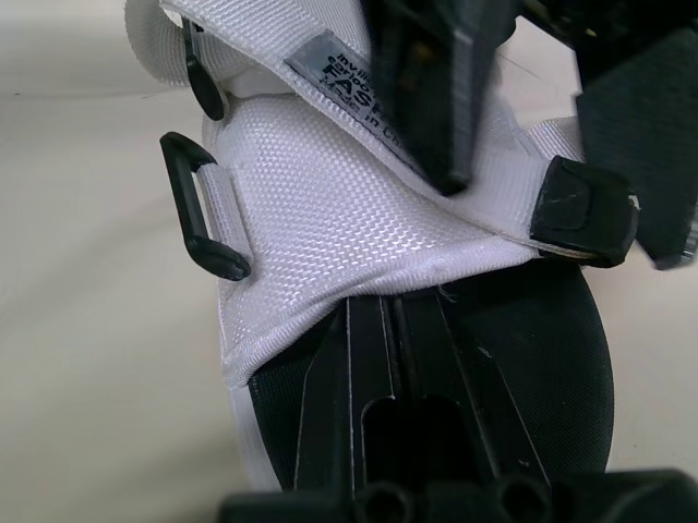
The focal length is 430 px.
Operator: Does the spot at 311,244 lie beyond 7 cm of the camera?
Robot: yes
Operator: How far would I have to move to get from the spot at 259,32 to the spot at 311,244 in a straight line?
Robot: about 4.3 cm
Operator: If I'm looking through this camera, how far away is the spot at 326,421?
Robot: about 6.0 cm
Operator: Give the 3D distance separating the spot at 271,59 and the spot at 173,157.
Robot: about 2.9 cm
